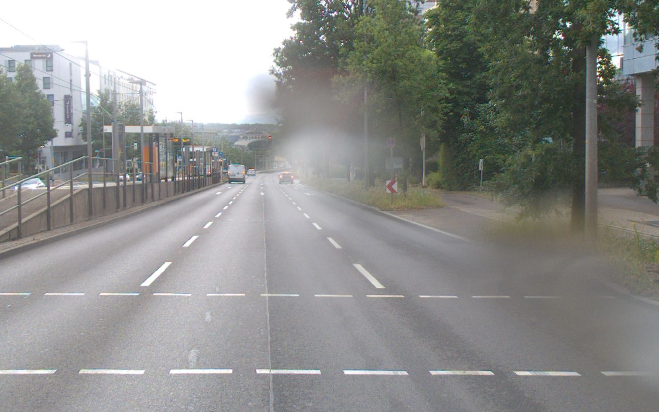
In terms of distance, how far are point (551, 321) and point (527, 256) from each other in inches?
262

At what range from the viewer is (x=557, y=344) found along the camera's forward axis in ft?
25.4

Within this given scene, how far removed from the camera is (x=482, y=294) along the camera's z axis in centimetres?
1095

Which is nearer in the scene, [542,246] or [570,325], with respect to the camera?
[570,325]

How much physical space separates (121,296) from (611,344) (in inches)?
228

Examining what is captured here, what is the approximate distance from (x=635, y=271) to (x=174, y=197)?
35160 mm

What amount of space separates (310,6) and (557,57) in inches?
1097

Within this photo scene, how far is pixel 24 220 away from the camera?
1753 cm

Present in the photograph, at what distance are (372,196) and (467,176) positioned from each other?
42.4 feet

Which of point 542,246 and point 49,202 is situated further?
point 49,202

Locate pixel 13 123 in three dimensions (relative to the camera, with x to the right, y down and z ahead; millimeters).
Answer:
(-31158, -7741, 77419)

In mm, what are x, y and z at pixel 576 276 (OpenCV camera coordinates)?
(3874, 1049, 12947)

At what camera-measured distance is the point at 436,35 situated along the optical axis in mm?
52558

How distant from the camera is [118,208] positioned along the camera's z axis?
94.4 ft

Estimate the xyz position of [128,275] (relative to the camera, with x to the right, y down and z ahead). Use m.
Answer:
(-3.07, 1.02, 12.20)

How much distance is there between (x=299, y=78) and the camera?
45852mm

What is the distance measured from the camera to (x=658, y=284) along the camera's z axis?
11.2 m

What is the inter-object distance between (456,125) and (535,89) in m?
33.2

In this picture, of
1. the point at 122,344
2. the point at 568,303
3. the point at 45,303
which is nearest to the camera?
the point at 122,344

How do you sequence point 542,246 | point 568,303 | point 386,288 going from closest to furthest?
point 568,303 → point 386,288 → point 542,246

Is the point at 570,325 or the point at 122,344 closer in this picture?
the point at 122,344

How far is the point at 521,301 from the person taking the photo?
33.9 ft

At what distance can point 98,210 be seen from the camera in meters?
25.3
